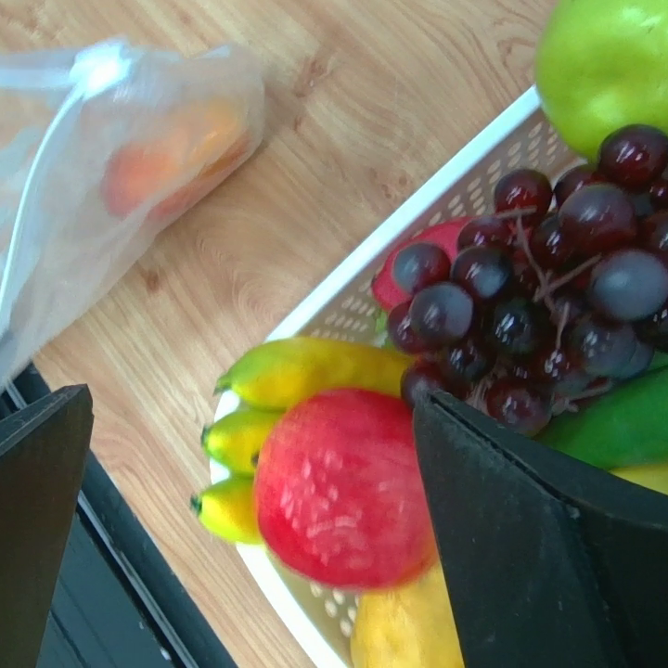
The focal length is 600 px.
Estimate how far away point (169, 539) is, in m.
0.407
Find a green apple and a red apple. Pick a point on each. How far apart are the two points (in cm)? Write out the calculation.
Green apple: pixel (660, 55), depth ≈ 18.5 cm
Red apple: pixel (340, 488), depth ≈ 21.1 cm
Offset in the image plane ≈ 17.2 cm
Depth offset = 21.1 - 18.5 = 2.6 cm
Distance = sqrt(offset in the image plane^2 + depth offset^2) = sqrt(17.2^2 + 2.6^2) = 17.4 cm
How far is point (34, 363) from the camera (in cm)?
44.9
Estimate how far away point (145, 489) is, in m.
0.414
